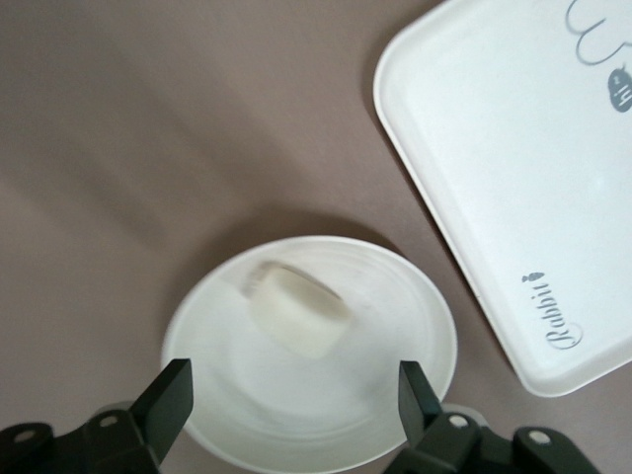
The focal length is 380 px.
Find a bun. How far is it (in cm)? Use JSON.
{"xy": [296, 311], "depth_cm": 25.7}
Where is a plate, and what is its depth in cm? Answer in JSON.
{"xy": [395, 337], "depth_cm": 27.8}
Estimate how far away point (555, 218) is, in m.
0.259
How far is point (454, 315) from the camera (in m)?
0.282
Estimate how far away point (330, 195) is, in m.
0.241
